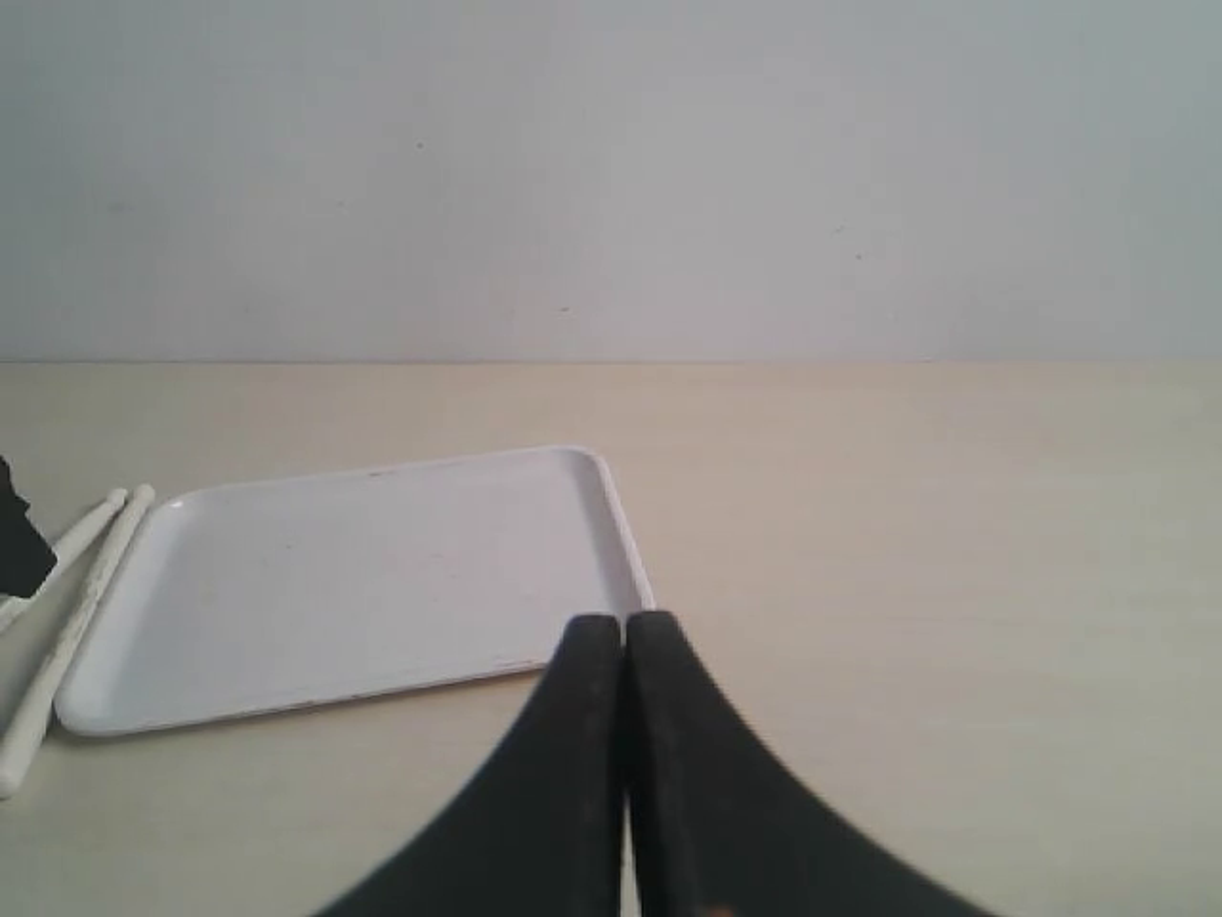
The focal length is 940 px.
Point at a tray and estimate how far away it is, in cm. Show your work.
Location: (365, 575)
Opposite edges: (95, 622), (631, 540)
Apparent size = √((631 - 95)² + (622 - 540)²) = 542 px
Physical size ≈ 26.6 cm
Depth = focal length · physical size / apparent size = 940 · 26.6 / 542 = 46.1 cm
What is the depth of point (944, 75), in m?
0.586
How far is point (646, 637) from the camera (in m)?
0.108
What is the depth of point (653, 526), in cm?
50.8
